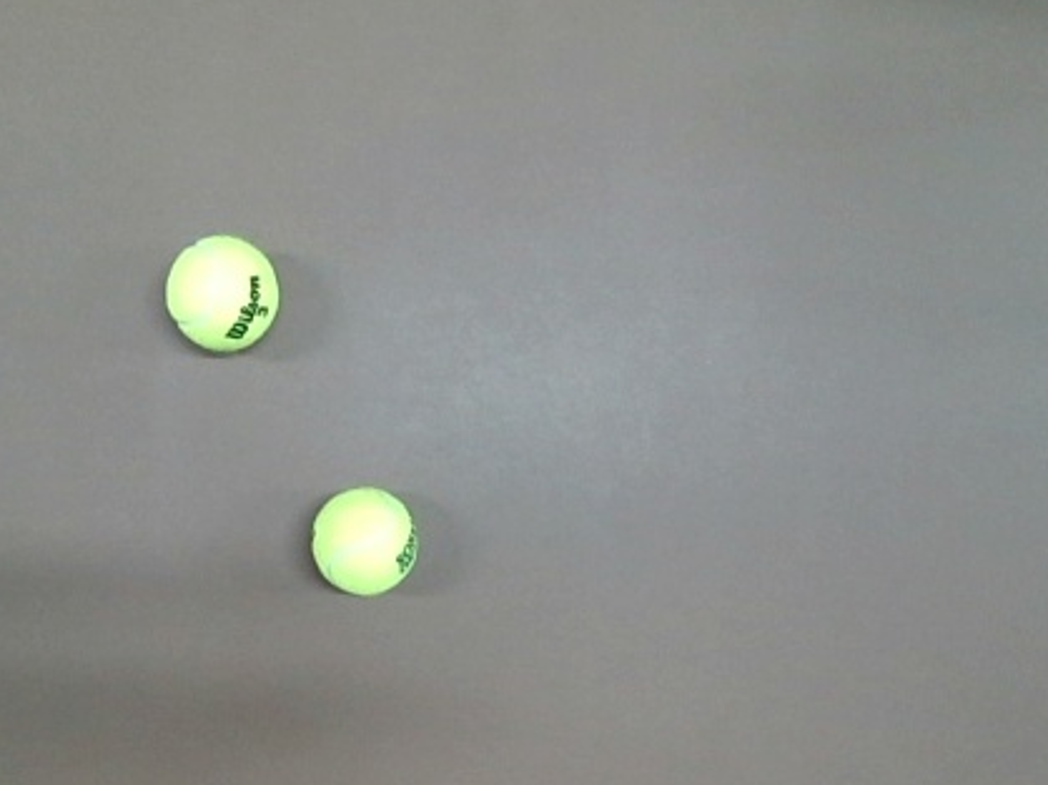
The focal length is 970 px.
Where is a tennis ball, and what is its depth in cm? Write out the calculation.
Location: (221, 297)
Edge pixels: (183, 253), (264, 334)
Size in pixels = √((264 − 183)² + (334 − 253)²) = 115 px
True size ≈ 6.6 cm
Distance = focal length × true size / size in pixels = 970 × 6.6 / 115 = 55.7 cm
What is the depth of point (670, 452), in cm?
67.0
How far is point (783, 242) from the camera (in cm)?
66.4
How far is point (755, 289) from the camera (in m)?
0.665
